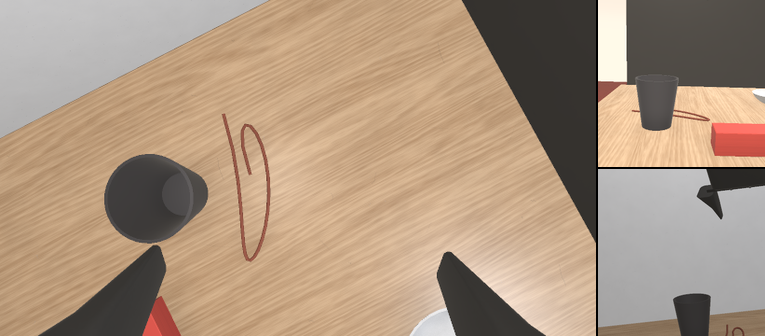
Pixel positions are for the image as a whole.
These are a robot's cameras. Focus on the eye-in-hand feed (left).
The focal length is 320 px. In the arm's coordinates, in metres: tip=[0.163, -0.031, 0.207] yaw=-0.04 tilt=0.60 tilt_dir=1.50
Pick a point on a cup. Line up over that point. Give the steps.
Cup: at (153, 198)
Going straight down, the gripper lands at: (298, 205)
Gap right in the image ≈ -0.164 m
Gap up in the image ≈ 0.006 m
Image right, in the arm's axes = (cos(yaw), sin(yaw)) = (cos(-0.04), sin(-0.04)) = (0.999, -0.040)
Image up, in the arm's axes = (-sin(yaw), cos(yaw)) = (0.040, 0.999)
Move = gap right · image right + gap up · image up = -0.164 · (0.999, -0.040) + 0.006 · (0.040, 0.999) = (-0.164, 0.013) m
Target = tip + move = (0.163, -0.031) + (-0.164, 0.013) = (-0.001, -0.018) m
Length of the move = √((-0.164)² + 0.013²) = 0.165 m
Lined up already (within 0.02 m)? 0.165 ≥ 0.02, so no
